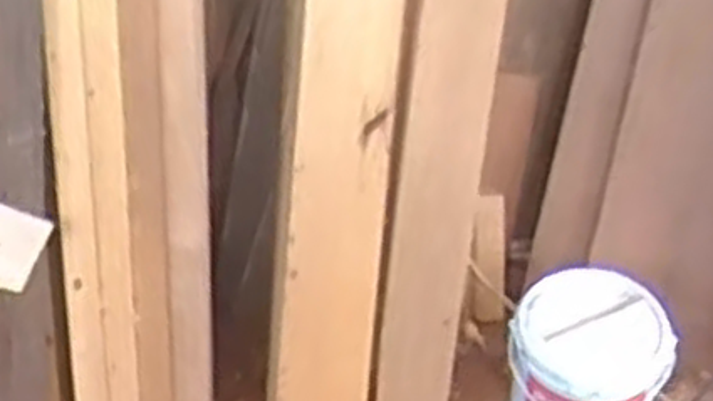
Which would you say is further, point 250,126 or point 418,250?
point 250,126

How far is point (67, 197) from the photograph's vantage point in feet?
3.991

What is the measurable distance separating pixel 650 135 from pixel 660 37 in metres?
0.125

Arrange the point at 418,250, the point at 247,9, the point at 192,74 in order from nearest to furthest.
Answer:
the point at 192,74, the point at 418,250, the point at 247,9

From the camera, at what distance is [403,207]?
51.84 inches

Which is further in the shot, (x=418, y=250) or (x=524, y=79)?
(x=524, y=79)

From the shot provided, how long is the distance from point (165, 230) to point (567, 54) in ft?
1.996

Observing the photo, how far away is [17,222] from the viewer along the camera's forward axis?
1.166 m

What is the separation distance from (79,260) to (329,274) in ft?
0.925

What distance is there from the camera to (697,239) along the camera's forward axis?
4.979 ft

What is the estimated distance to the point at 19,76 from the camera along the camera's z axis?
3.645 ft

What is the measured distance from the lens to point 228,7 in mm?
1509

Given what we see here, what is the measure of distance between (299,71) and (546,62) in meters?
0.444

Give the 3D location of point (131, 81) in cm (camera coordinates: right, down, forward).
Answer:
(-22.3, -11.8, 115.0)

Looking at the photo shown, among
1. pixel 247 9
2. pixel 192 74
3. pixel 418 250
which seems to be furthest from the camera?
pixel 247 9

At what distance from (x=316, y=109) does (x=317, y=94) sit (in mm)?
18

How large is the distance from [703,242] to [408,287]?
415 millimetres

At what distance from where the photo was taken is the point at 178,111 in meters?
1.178

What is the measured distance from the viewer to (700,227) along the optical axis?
1509mm

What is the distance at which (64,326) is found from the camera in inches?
50.87

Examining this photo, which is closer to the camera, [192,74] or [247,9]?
[192,74]

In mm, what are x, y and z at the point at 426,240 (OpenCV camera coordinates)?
(79, 45, 1331)

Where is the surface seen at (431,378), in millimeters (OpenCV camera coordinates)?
(91, 214, 1425)
